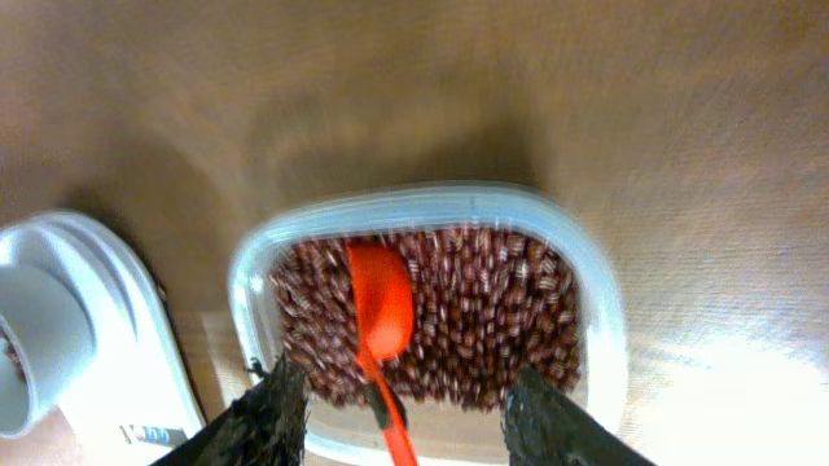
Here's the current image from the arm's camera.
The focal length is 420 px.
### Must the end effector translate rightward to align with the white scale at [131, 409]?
No.

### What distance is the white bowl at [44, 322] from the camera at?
Approximately 26 centimetres.

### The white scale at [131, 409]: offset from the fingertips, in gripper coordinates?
23 centimetres left, 20 centimetres down and 17 centimetres forward.

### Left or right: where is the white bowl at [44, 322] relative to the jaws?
Left.

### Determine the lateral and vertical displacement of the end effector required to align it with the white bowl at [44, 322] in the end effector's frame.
23 centimetres left and 9 centimetres down.

